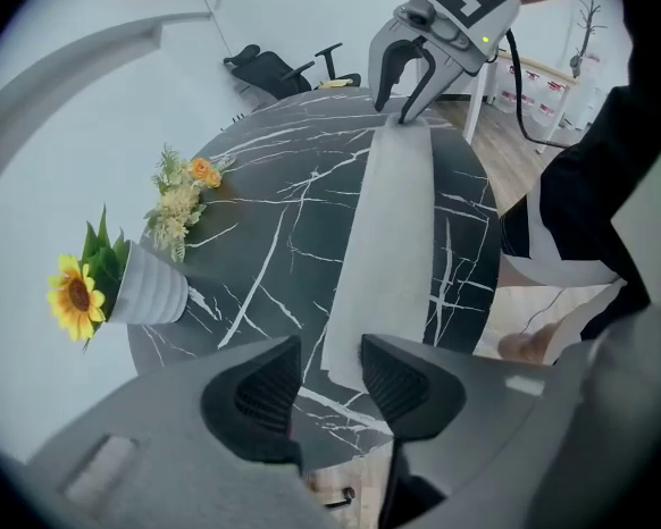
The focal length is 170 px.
nearest pick (point (289, 241), the towel at (388, 234)):
The towel at (388, 234).
depth at point (367, 148):
20.4 centimeters.
point (312, 129) z-depth:
25.6 centimeters.
farther of point (354, 334) and point (353, 150):
Point (353, 150).
